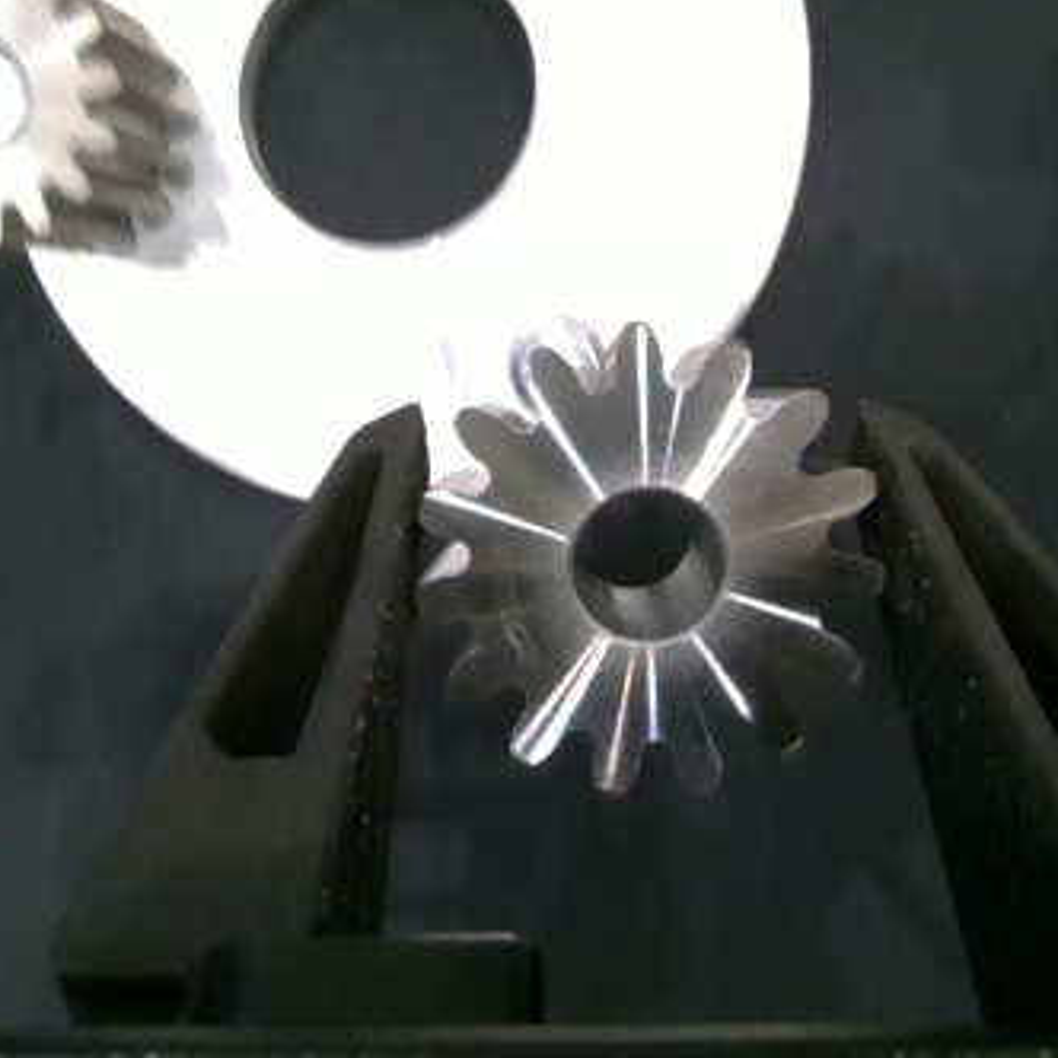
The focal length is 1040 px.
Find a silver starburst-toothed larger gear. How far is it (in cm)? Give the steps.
Location: (642, 591)
Edges: (624, 787), (661, 365)
Span in the image = sqrt((661 - 624)^2 + (787 - 365)^2) = 424 px
Physical span ≈ 4.4 cm
Depth = focal length * physical span / span in the image = 1040 * 4.4 / 424 = 10.8 cm
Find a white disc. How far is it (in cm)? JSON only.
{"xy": [266, 339], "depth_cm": 18.0}
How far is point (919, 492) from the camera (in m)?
0.102
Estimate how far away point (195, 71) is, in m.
0.174
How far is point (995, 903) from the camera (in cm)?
8.3
